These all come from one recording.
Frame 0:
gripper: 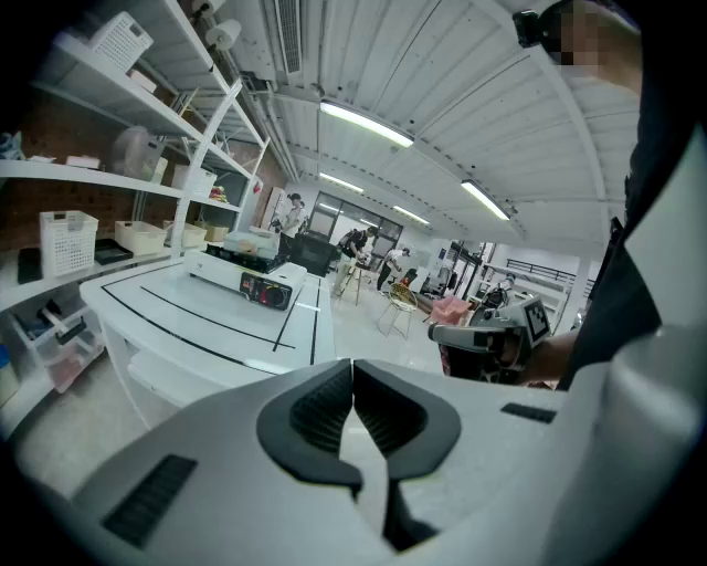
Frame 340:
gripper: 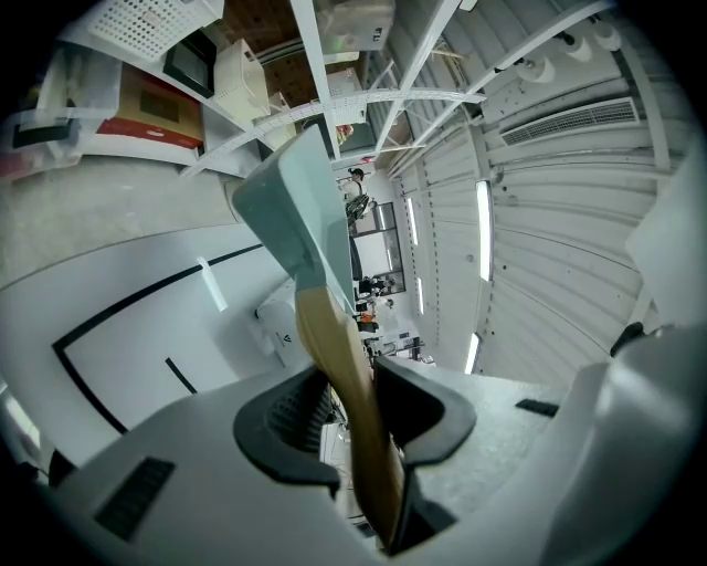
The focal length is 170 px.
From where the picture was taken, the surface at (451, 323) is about 377 cm away.
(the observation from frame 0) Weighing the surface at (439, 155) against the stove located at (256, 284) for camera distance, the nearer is the stove located at (256, 284).
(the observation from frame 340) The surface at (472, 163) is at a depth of 184 cm.
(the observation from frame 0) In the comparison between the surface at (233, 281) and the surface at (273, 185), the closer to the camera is the surface at (233, 281).
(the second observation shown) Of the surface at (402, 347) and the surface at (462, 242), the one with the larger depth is the surface at (402, 347).
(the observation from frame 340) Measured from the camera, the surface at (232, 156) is 100 cm away.
